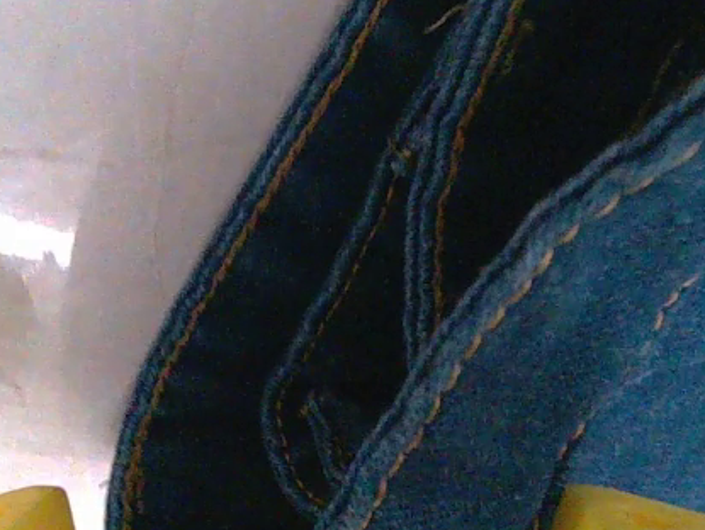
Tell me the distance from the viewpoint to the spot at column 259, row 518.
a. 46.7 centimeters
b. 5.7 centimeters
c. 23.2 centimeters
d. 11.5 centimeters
d
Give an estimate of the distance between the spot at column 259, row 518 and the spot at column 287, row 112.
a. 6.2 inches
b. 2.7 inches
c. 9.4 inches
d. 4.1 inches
b
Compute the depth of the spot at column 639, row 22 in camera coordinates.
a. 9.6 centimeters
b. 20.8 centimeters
a
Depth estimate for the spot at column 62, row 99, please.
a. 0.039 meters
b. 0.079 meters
b
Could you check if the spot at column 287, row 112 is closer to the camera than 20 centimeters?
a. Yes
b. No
a
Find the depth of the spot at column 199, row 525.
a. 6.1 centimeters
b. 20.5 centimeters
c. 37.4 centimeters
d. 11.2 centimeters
d
